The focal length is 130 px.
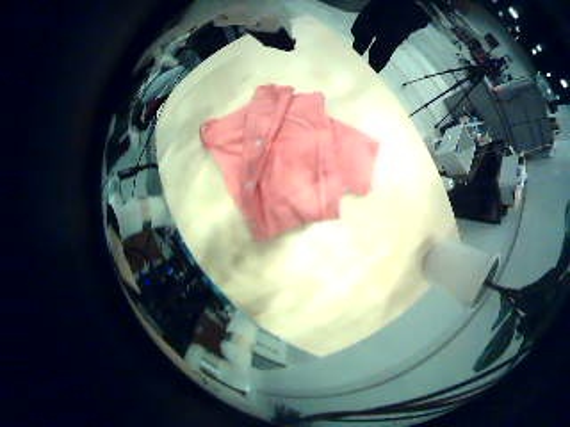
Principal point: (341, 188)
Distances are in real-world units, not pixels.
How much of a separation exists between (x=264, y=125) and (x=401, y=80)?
72.86 inches

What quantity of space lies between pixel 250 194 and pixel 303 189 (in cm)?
10.9

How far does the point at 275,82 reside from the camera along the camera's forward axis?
272mm

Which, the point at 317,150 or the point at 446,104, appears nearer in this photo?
the point at 317,150

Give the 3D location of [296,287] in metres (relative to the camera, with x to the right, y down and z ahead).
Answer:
(-0.117, 0.257, 0.285)

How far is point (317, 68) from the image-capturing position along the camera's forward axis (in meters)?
0.297

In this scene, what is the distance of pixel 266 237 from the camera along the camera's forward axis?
0.799ft

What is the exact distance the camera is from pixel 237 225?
10.13 inches

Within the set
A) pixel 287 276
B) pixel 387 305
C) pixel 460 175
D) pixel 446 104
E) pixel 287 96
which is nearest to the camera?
pixel 287 96

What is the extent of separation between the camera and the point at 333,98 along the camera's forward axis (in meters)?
0.308

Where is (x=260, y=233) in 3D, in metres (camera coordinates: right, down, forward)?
(-0.166, 0.095, 0.240)

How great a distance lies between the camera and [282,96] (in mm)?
236

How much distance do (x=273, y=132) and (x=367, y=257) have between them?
37.0 cm

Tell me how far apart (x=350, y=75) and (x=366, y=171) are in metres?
0.294

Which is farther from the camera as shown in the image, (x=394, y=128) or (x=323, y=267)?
(x=394, y=128)

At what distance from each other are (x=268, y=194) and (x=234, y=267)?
0.785 feet

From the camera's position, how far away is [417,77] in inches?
53.26

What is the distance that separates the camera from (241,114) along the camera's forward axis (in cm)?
22.7

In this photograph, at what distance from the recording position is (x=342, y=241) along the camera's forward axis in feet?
1.024

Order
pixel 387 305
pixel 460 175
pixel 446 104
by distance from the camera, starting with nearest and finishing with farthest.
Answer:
pixel 387 305 → pixel 460 175 → pixel 446 104

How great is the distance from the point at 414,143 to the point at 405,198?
0.170m

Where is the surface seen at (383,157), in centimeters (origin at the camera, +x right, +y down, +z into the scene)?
(11.0, -8.0, 33.8)

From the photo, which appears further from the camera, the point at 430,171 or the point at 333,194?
the point at 430,171
